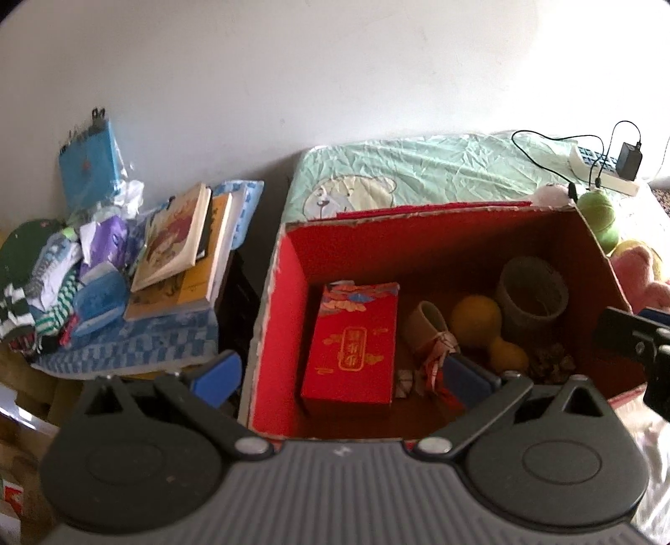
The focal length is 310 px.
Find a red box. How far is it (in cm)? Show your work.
Pixel: (347, 379)
Endpoints: (310, 347), (394, 351)
Size in the image = sqrt((394 - 310)^2 + (351 - 347)^2) = 84 px
Physical size ≈ 7.8 cm
Depth = focal length * physical size / size in the image = 310 * 7.8 / 84 = 28.8 cm
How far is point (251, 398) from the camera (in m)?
0.181
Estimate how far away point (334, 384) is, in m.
0.260
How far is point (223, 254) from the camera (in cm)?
47.2
